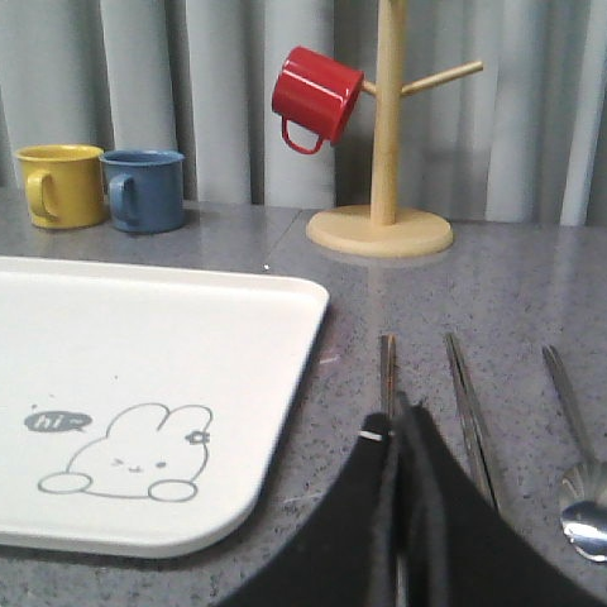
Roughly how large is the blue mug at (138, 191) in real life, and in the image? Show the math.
Actual size ~ 6.6 cm
Endpoints: (109, 191), (182, 191)
Apparent size = 182 - 109 = 73 px
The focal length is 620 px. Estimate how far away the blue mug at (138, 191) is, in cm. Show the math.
Distance from the camera = focal length * actual size / apparent size = 620 * 6.6 / 73 = 56.1 cm
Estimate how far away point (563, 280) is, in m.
0.540
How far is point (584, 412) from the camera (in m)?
0.345
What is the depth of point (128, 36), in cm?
65.5
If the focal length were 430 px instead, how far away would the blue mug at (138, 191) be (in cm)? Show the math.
Distance from the camera = focal length * actual size / apparent size = 430 * 6.6 / 73 = 38.9 cm
